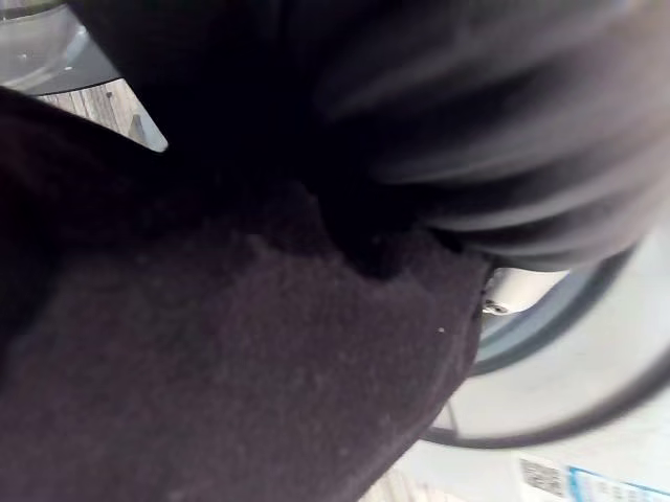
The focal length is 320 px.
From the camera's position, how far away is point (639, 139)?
0.064m

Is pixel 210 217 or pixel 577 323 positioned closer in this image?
pixel 210 217

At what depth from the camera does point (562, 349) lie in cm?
19.6

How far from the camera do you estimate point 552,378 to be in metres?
0.206

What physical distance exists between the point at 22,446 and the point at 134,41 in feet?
0.245

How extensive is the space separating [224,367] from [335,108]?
0.059 m

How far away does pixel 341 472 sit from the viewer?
0.241ft

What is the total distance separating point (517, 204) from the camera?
0.248ft

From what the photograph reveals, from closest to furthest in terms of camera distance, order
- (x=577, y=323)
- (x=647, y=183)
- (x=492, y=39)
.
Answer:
(x=492, y=39) → (x=647, y=183) → (x=577, y=323)

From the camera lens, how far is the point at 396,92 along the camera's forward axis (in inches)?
2.44

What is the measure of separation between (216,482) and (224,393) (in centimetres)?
1.5

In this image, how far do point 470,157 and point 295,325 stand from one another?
2.11 inches

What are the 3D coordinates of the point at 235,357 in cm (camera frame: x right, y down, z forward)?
(-2.2, 2.0, 6.4)

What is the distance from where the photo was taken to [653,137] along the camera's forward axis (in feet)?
0.206

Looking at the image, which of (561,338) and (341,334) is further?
(561,338)

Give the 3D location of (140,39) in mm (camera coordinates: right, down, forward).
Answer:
(-42, -46, 65)

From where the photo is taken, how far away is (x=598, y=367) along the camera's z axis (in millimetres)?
186

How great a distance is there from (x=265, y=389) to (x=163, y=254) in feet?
0.112

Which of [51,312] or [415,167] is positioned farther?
[415,167]

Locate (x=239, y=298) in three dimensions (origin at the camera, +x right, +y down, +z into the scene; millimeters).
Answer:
(-22, 8, 67)

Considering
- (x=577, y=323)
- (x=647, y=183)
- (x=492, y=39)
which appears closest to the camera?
(x=492, y=39)

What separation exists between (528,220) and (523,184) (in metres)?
0.011

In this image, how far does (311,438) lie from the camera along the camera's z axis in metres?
0.071
